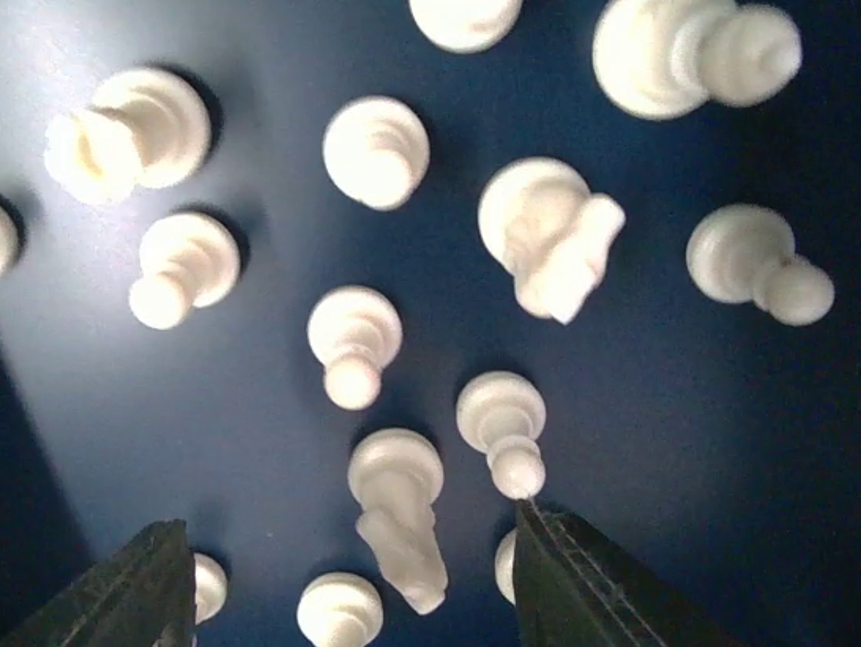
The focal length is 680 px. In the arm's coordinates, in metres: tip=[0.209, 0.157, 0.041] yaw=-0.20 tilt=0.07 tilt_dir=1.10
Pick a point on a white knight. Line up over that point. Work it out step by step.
White knight: at (401, 515)
Going straight down, the gripper lands at: (367, 448)
Offset right in the image ≈ 0.005 m
Offset up in the image ≈ -0.006 m
Image right, in the arm's axes = (cos(yaw), sin(yaw)) = (cos(-0.20), sin(-0.20)) = (0.980, -0.199)
Image up, in the arm's axes = (-sin(yaw), cos(yaw)) = (0.199, 0.980)
Move = offset right · image right + offset up · image up = 0.005 · (0.980, -0.199) + (-0.006) · (0.199, 0.980) = (0.004, -0.007) m
Target = tip + move = (0.209, 0.157) + (0.004, -0.007) = (0.213, 0.150) m
Distance to move = √(0.004² + (-0.007)²) = 0.008 m
Lined up before the move (within 0.02 m)? 0.008 < 0.02, so yes
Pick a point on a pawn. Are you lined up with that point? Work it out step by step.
Pawn: at (338, 625)
Going straight down, the gripper lands at: (367, 448)
Offset right in the image ≈ -0.007 m
Offset up in the image ≈ -0.042 m
Image right, in the arm's axes = (cos(yaw), sin(yaw)) = (cos(-0.20), sin(-0.20)) = (0.980, -0.199)
Image up, in the arm's axes = (-sin(yaw), cos(yaw)) = (0.199, 0.980)
Move = offset right · image right + offset up · image up = -0.007 · (0.980, -0.199) + (-0.042) · (0.199, 0.980) = (-0.015, -0.040) m
Target = tip + move = (0.209, 0.157) + (-0.015, -0.040) = (0.194, 0.117) m
Distance to move = √((-0.015)² + (-0.040)²) = 0.043 m
Lined up (within 0.02 m)? 0.043 ≥ 0.02, so no
